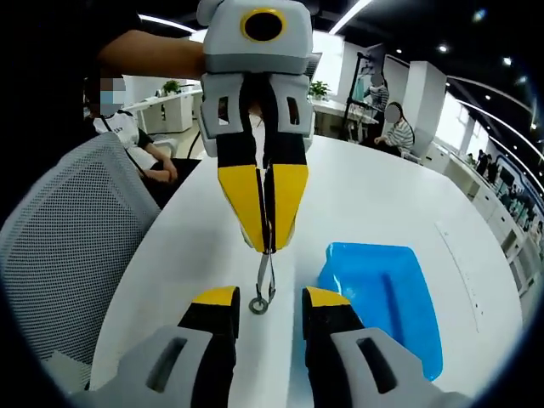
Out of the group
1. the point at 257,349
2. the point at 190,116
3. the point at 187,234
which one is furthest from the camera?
the point at 190,116

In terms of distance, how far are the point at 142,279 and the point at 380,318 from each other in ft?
0.923

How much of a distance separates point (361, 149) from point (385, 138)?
150.2 centimetres

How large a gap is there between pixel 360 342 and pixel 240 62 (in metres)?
0.166

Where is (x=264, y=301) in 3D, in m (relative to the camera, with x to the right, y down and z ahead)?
(-0.009, 0.097, 0.168)

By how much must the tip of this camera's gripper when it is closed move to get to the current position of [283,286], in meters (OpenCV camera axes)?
(0.007, 0.025, 0.058)

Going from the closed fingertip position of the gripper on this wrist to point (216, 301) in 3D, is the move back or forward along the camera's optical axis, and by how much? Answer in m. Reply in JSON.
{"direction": "back", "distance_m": 0.042}

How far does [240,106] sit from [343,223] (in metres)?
0.239

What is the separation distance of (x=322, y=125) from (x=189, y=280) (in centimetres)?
303.4

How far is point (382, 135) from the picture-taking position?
170.6 centimetres

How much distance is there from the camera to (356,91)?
1.358m

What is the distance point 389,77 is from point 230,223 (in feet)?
15.285

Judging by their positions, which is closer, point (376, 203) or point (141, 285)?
point (141, 285)

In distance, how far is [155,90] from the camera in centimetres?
260.4

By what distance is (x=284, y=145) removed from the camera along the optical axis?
0.103 metres

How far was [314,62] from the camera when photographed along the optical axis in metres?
0.558

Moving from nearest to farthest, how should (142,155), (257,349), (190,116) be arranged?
(257,349), (142,155), (190,116)

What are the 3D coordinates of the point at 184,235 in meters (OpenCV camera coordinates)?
(-0.120, 0.037, 0.221)

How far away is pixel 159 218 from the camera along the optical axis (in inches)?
9.30

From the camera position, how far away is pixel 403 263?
0.571 ft

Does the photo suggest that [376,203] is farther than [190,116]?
No

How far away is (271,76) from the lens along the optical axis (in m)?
0.103

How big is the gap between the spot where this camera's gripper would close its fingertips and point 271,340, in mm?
65

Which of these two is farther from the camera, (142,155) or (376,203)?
(142,155)

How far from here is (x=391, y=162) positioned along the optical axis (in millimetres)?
562

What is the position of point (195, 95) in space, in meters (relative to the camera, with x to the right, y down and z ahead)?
(-1.692, -2.434, 3.082)

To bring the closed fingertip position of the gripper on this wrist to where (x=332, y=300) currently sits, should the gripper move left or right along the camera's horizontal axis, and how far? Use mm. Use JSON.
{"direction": "right", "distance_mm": 28}
